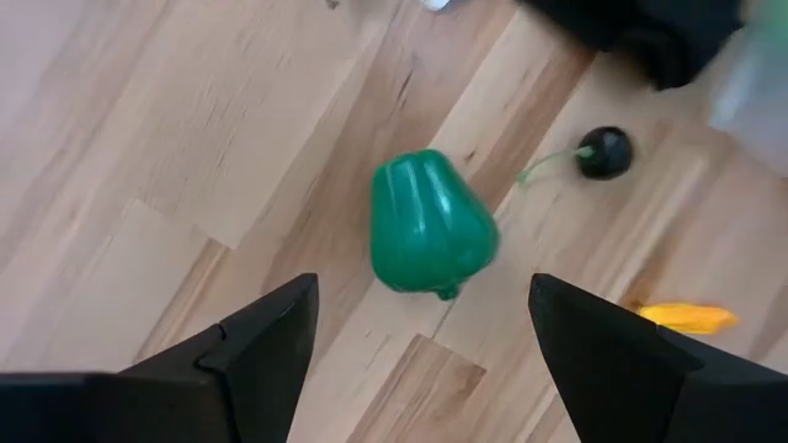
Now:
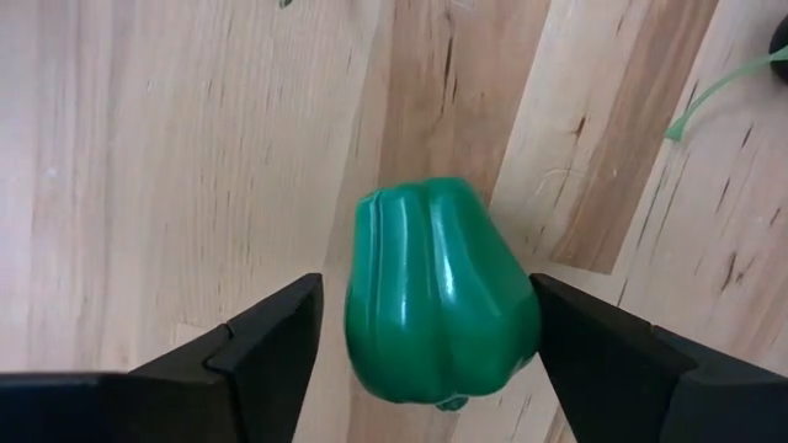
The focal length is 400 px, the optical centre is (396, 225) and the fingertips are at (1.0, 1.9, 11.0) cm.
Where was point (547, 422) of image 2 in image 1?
[395, 360]
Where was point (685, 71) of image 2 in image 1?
[534, 146]
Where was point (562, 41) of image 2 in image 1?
[472, 103]
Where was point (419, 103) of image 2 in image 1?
[379, 102]
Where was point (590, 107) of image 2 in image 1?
[479, 146]
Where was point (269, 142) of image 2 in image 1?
[268, 89]
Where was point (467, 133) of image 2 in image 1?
[402, 136]
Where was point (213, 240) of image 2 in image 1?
[196, 143]
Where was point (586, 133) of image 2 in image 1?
[473, 161]
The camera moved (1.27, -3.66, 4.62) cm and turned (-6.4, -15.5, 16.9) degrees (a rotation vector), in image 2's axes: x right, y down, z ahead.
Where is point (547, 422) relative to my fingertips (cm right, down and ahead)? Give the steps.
Match in image 1: (395, 360)
Lens distortion: small
Corrected for the turn = (395, 360) rotated by (6.4, 15.5, -16.9) degrees = (537, 296)
Parallax in y = 296 - 422 = -126 px
Pixels from centre = 296 - 225 = 71 px
Depth = (focal length × move down - pixels from centre × move ahead) / parallax = (400 × (-3.66) - 71 × 4.62) / (-126) = (-1464 - 328.02) / (-126) = -1792.02 / (-126) = 14.2 cm
Right of the camera = (x - centre x) × depth / focal length = (547 - 396) × 14.2 / 400 = 5.4 cm
Down from the camera = (y - centre y) × depth / focal length = (422 - 225) × 14.2 / 400 = 7.0 cm
Offset = (right, down, depth) - fingertips = (5.4, 7.0, 14.2) - (1.0, 1.9, 11.0) = (4.4, 5.1, 3.2) cm
Is that point where the fingertips would close? no
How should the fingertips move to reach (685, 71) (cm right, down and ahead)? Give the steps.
Match in image 1: (534, 146)
Lens distortion: small
Corrected for the turn = (534, 146) rotated by (6.4, 15.5, -16.9) degrees = (634, 22)
Parallax in x = 634 - 685 = -51 px
Pixels from centre = 634 - 396 = 238 px
Depth = (focal length × move right - pixels from centre × move ahead) / parallax = (400 × 1.27 - 238 × 4.62) / (-51) = (508 - 1099.56) / (-51) = -591.56 / (-51) = 11.6 cm
Right of the camera = (x - centre x) × depth / focal length = (685 - 396) × 11.6 / 400 = 8.4 cm
Down from the camera = (y - centre y) × depth / focal length = (71 - 225) × 11.6 / 400 = -4.5 cm
Offset = (right, down, depth) - fingertips = (8.4, -4.5, 11.6) - (1.0, 1.9, 11.0) = (7.4, -6.4, 0.6) cm
Is that point where the fingertips would close? no
